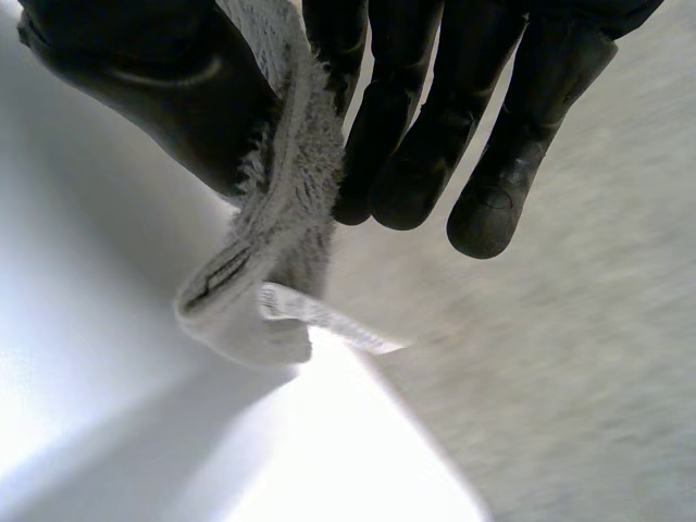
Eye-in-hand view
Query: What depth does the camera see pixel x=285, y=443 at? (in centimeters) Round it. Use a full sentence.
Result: Pixel x=285, y=443 is at a depth of 40 centimeters.
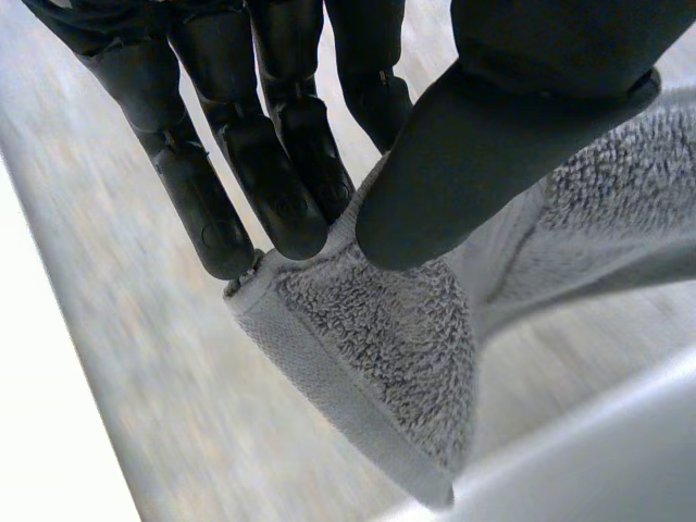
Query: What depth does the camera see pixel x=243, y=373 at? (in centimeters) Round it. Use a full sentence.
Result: Pixel x=243, y=373 is at a depth of 57 centimeters.
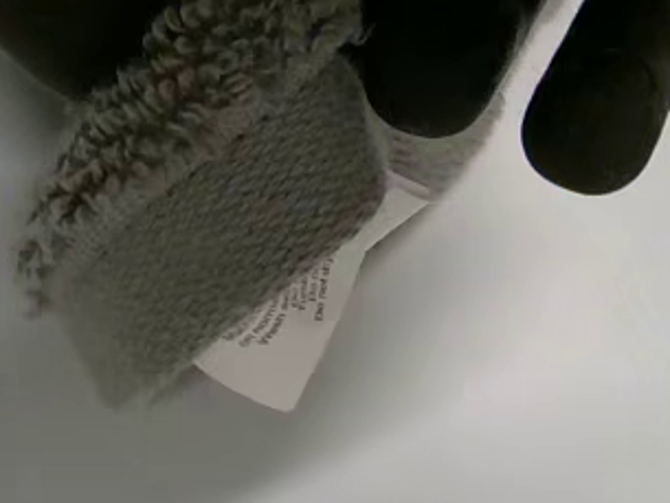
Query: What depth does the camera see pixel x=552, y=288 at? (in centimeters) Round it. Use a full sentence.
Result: Pixel x=552, y=288 is at a depth of 27 centimeters.
